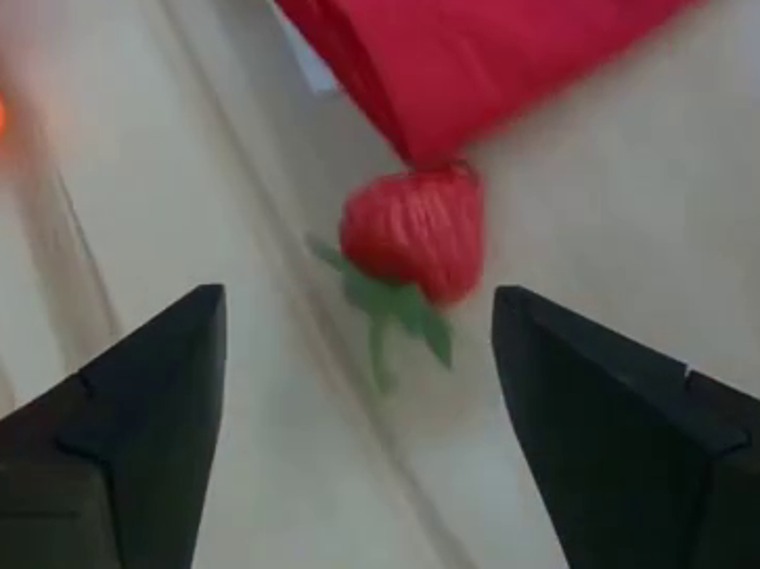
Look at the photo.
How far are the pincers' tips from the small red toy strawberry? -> Around 3.8 centimeters to the small red toy strawberry.
